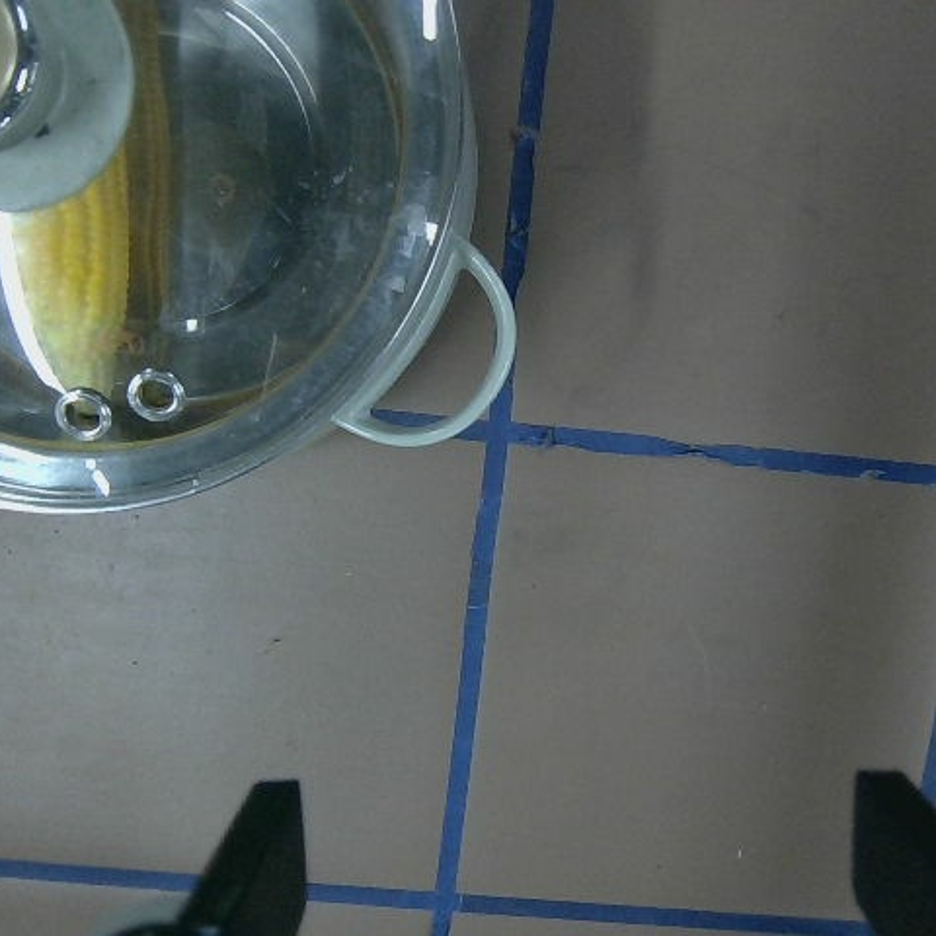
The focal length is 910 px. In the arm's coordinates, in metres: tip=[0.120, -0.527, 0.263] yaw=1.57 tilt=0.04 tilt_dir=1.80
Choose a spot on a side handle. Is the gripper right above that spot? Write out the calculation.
Side handle: pixel (465, 373)
Going straight down, the gripper lands at: (507, 533)
Error right in the image ≈ -0.018 m
Error up in the image ≈ 0.076 m
Image right, in the arm's axes = (cos(yaw), sin(yaw)) = (cos(1.57), sin(1.57)) = (0.001, 1.000)
Image up, in the arm's axes = (-sin(yaw), cos(yaw)) = (-1.000, 0.001)
Move = error right × image right + error up × image up = -0.018 × (0.001, 1.000) + 0.076 × (-1.000, 0.001) = (-0.076, -0.018) m
Goal = tip + move = (0.120, -0.527) + (-0.076, -0.018) = (0.044, -0.545) m
Distance to move = √((-0.076)² + (-0.018)²) = 0.078 m
Lined up (within 0.02 m)? 0.078 ≥ 0.02, so no
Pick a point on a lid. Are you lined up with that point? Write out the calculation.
Lid: pixel (287, 236)
Going straight down, the gripper lands at: (507, 533)
Error right in the image ≈ -0.086 m
Error up in the image ≈ 0.131 m
Image right, in the arm's axes = (cos(yaw), sin(yaw)) = (cos(1.57), sin(1.57)) = (0.001, 1.000)
Image up, in the arm's axes = (-sin(yaw), cos(yaw)) = (-1.000, 0.001)
Move = error right × image right + error up × image up = -0.086 × (0.001, 1.000) + 0.131 × (-1.000, 0.001) = (-0.131, -0.086) m
Goal = tip + move = (0.120, -0.527) + (-0.131, -0.086) = (-0.011, -0.613) m
Distance to move = √((-0.131)² + (-0.086)²) = 0.157 m
Lined up (within 0.02 m)? 0.157 ≥ 0.02, so no
